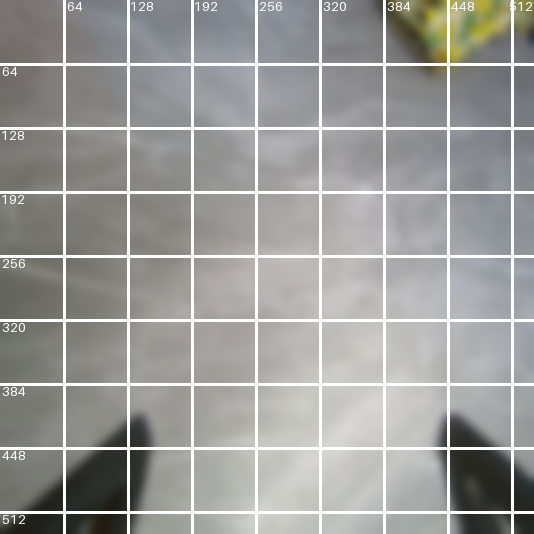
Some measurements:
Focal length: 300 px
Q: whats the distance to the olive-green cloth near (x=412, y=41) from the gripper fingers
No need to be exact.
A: 434 millimeters
